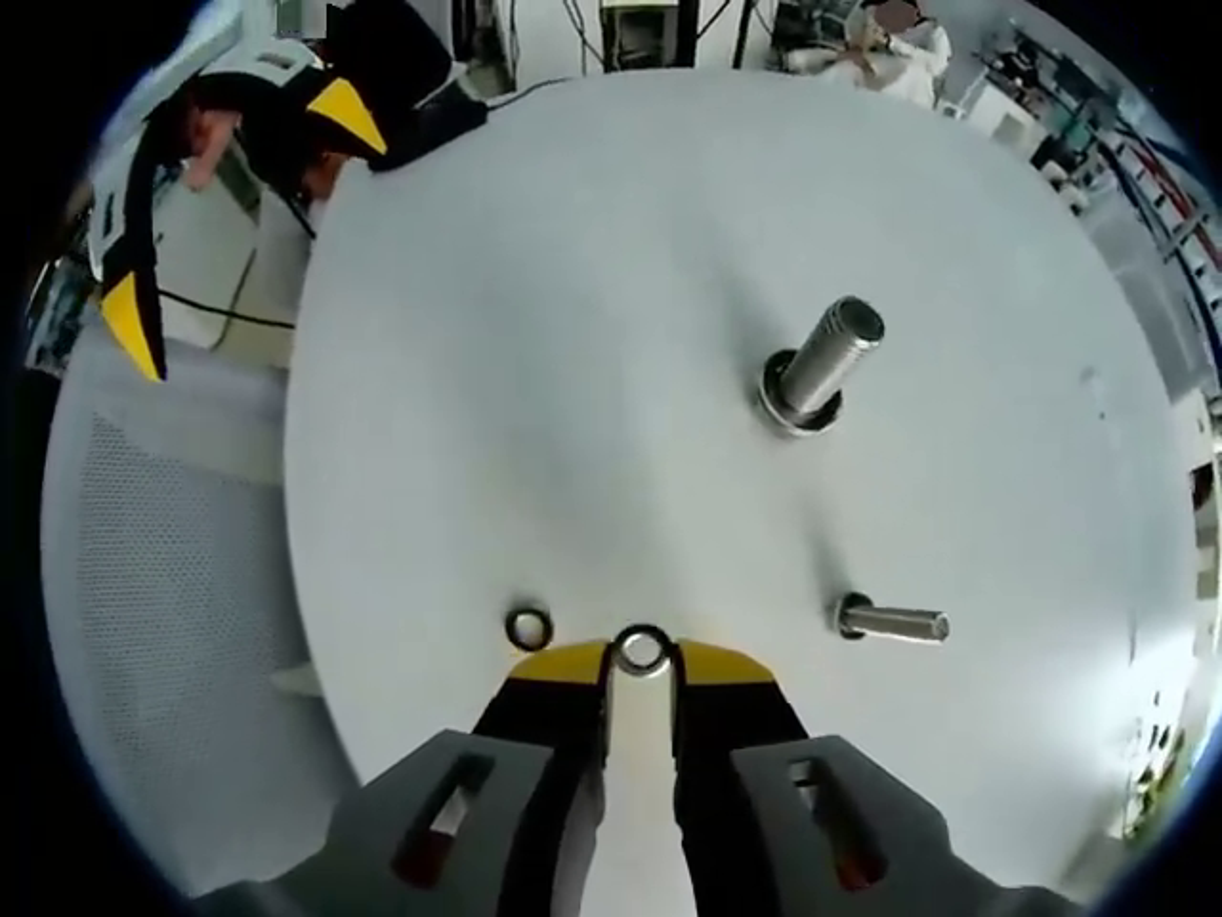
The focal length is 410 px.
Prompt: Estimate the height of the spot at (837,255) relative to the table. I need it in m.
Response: 0.000 m

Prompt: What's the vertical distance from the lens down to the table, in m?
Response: 0.151 m

